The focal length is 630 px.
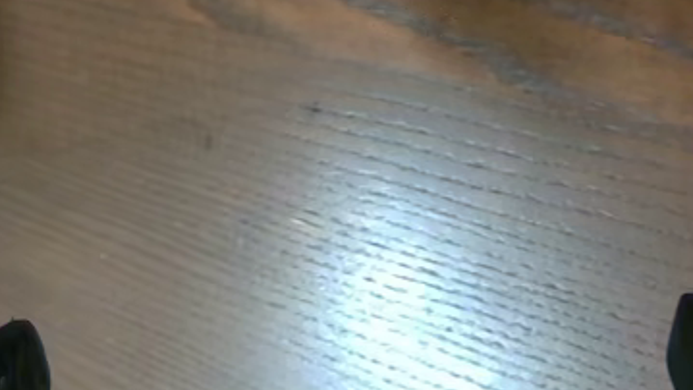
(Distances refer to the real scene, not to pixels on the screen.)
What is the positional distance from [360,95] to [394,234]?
41mm

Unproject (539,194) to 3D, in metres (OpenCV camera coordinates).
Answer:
(0.051, -0.001, 0.165)

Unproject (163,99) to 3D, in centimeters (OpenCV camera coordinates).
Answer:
(-5.9, -3.1, 19.8)

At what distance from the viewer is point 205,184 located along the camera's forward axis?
20.1cm

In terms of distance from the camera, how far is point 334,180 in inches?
7.26

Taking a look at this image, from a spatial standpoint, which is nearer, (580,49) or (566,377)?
(580,49)

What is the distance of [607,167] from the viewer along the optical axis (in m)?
0.157

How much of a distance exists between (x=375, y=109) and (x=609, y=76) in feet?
0.200

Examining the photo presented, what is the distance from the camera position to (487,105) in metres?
0.163

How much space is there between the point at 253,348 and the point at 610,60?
0.140 metres

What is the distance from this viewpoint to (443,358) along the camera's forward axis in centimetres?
18.8

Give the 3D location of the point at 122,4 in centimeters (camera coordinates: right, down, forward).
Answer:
(-7.2, -6.1, 19.4)

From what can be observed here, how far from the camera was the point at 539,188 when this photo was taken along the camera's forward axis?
165mm

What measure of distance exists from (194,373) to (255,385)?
0.080ft

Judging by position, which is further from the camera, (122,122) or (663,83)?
(122,122)

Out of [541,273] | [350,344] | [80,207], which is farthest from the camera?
[80,207]

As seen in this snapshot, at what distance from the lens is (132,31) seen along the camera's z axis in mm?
196

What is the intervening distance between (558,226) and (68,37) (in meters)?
0.166

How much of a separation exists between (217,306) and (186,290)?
1.2cm

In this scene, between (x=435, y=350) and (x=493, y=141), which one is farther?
(x=435, y=350)

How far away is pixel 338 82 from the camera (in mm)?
176

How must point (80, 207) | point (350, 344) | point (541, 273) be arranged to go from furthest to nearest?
point (80, 207) > point (350, 344) > point (541, 273)

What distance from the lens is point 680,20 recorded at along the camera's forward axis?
14.3 cm
